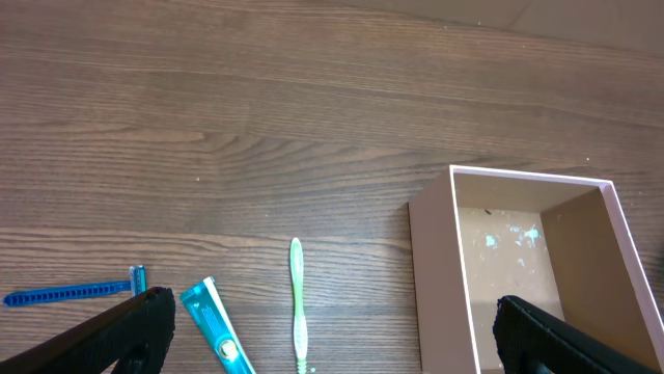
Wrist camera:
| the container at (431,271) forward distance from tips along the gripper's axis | 195 mm |
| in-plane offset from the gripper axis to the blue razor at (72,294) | left: 239 mm; down: 150 mm |
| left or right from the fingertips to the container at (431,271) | right |
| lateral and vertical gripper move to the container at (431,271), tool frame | right: 98 mm; down: 151 mm |
